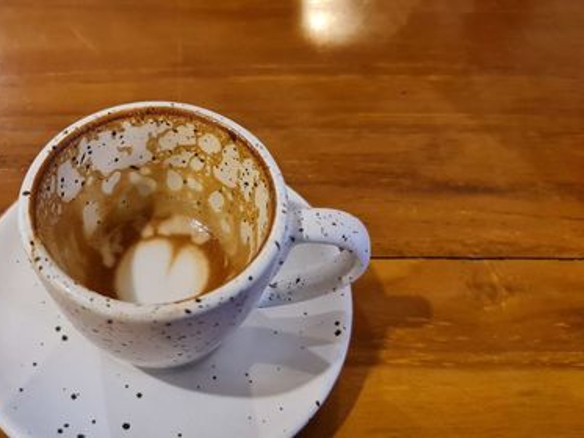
- please estimate depth for the white ceramic cup @ 207,308
(in inches) Tell me briefly.
- Estimated at 12.5 inches.
- Camera distance of the cup handle? (in inches) Tell me briefly.
- The camera is 13.9 inches from the cup handle.
- From this vantage point, how far off is the cup rim @ 168,307? (in inches) Tell me briefly.
- 12.4 inches, roughly.
